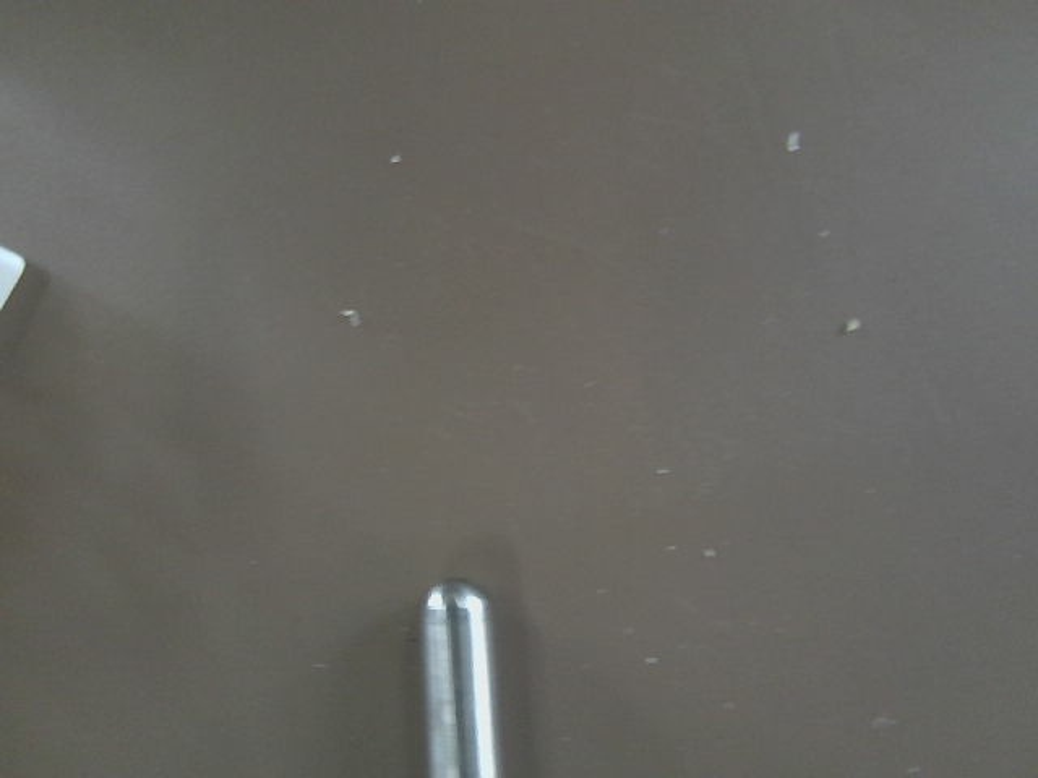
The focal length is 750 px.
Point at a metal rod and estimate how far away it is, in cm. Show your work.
Position in the image: (456, 619)
Edge pixels: (425, 681), (491, 678)
Span in pixels = √((491 − 425)² + (681 − 678)²) = 66 px
True span ≈ 2.3 cm
Distance = focal length × true span / span in pixels = 750 × 2.3 / 66 = 26.1 cm
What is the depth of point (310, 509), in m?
0.269
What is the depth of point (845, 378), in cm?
26.5
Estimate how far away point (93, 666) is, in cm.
26.4
